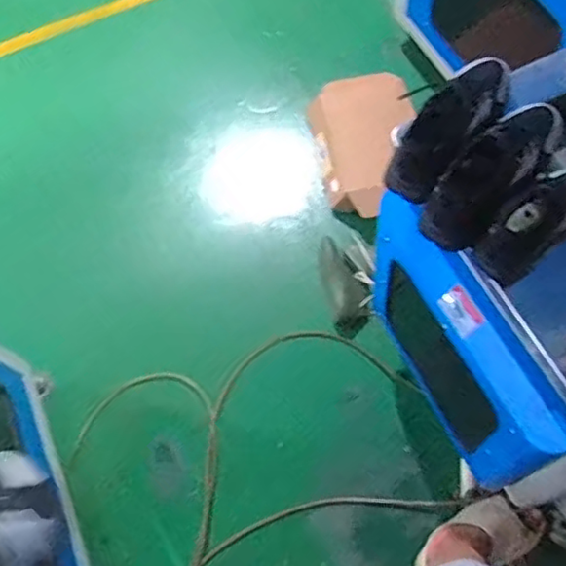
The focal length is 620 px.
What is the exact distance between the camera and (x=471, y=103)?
895mm

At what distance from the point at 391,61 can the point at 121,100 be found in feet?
3.00

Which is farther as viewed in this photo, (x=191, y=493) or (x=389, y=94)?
(x=389, y=94)

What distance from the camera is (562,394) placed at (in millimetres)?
836

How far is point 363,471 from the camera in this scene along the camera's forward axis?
4.913ft

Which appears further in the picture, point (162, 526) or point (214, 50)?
point (214, 50)

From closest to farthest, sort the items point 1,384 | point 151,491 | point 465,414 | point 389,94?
point 465,414 < point 1,384 < point 151,491 < point 389,94

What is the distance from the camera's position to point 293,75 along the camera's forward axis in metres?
2.05

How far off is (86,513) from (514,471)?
94.4cm

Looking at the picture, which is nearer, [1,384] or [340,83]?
[1,384]

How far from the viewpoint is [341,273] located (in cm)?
163.8

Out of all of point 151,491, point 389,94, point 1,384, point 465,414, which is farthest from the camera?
point 389,94

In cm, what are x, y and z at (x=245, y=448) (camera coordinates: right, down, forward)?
(-8.4, 38.8, 152.7)

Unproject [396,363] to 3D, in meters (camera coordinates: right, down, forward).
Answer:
(0.283, 0.199, 1.562)

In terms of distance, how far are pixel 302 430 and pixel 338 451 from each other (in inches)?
3.86

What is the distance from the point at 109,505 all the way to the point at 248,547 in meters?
0.33

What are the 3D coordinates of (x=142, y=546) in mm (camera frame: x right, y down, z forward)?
(-309, 582, 1479)

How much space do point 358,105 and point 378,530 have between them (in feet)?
3.80

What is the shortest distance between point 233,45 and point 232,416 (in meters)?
1.16

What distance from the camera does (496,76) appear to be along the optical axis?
0.98 meters

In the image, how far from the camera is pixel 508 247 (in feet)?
2.82

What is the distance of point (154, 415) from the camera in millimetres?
1548

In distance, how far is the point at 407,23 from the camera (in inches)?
76.09
